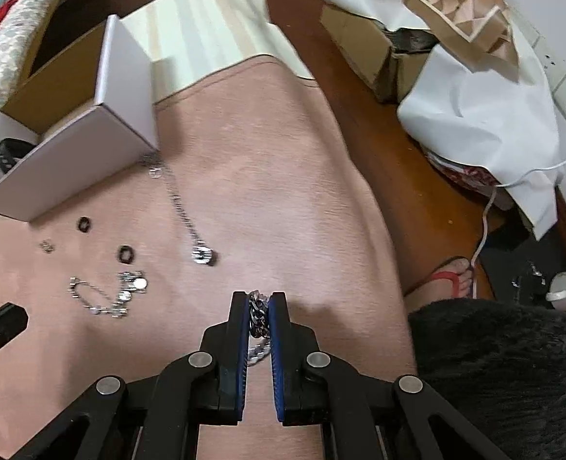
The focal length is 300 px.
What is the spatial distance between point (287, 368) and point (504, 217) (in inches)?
26.80

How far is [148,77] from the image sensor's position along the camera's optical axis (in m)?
0.225

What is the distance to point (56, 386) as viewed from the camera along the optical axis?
0.182 m

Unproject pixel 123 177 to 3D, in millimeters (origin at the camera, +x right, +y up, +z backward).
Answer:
(-128, 42, -214)

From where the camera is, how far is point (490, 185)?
1.468 ft

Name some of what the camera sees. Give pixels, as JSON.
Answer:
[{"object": "heavy curb chain", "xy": [258, 318]}]

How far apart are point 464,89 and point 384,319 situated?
0.525 metres

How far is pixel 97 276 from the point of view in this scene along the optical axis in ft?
0.649

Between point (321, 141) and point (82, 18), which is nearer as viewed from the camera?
point (321, 141)

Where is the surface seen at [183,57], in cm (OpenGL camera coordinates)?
(-9.1, 16.3, -23.7)

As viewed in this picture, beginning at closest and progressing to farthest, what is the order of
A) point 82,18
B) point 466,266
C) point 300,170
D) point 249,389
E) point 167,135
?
1. point 249,389
2. point 300,170
3. point 167,135
4. point 466,266
5. point 82,18

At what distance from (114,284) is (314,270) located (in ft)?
0.472

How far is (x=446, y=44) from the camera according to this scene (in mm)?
426

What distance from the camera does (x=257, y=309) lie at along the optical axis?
0.127m

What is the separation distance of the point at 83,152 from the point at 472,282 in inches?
25.87

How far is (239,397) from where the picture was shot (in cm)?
6.9

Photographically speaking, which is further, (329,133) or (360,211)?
(329,133)

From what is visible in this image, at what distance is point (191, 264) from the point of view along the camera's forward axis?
186mm
